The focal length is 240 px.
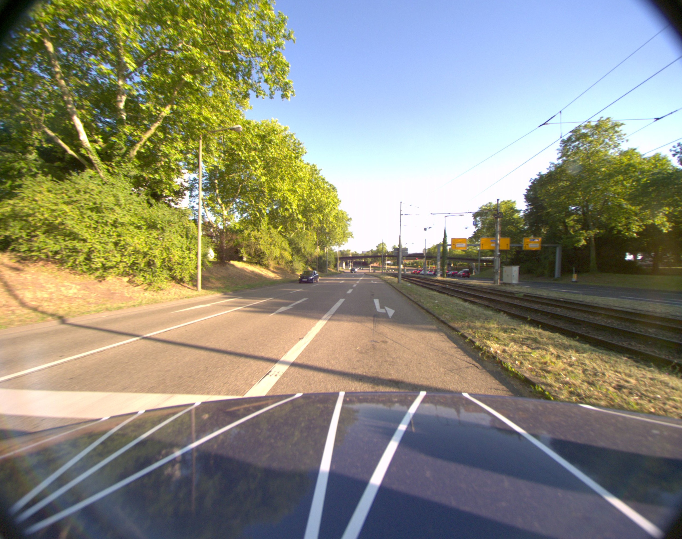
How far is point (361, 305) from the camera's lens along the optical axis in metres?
11.3

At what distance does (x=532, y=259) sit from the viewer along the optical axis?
48.2 metres

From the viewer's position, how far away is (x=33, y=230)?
37.2 feet

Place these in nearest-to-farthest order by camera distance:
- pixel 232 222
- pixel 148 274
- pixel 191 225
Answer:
pixel 148 274
pixel 191 225
pixel 232 222

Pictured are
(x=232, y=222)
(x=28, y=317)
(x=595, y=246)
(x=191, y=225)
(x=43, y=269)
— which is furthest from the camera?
(x=595, y=246)

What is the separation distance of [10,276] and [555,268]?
5812 centimetres

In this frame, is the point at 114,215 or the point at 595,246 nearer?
the point at 114,215

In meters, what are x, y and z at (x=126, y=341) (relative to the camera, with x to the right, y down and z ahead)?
(-5.14, 1.66, 5.71)

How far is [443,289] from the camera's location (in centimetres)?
1976

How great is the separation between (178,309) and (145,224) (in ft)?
22.0

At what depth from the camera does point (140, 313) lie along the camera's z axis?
31.2ft

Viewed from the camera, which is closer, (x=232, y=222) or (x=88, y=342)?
(x=88, y=342)

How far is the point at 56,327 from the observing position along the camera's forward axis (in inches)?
273

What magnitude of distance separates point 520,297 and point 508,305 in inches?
155

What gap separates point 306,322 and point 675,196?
34329 mm

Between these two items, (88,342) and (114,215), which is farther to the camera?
(114,215)

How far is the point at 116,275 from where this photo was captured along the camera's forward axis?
11.5 metres

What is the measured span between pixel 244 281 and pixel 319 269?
38447 millimetres

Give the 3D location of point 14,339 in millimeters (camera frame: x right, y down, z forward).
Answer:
(-8194, 1676, 5986)

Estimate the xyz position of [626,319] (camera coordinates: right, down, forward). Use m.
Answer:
(10.50, 1.74, 8.86)

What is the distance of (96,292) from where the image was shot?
11.2m

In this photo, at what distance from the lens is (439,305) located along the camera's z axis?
33.8 feet

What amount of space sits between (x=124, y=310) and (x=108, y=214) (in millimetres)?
5589
